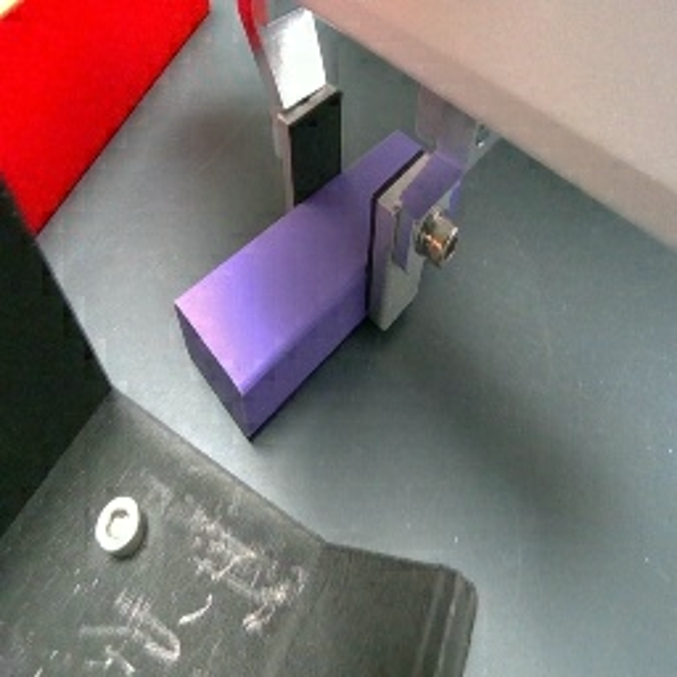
The camera depth at the surface at (347, 424) is 128 mm.
Measured from the camera, the surface at (617, 43) is 54 mm away.
From the lens, the surface at (625, 556) is about 116 mm away.
The depth of the surface at (236, 326) is 127 mm.
Along the camera's viewing axis, the surface at (323, 342) is 136 mm out.
In camera coordinates, the surface at (197, 413) has a depth of 126 mm.
The depth of the surface at (551, 154) is 65 mm.
The real-world distance between the surface at (197, 413) and the surface at (236, 326) is approximately 23 mm.
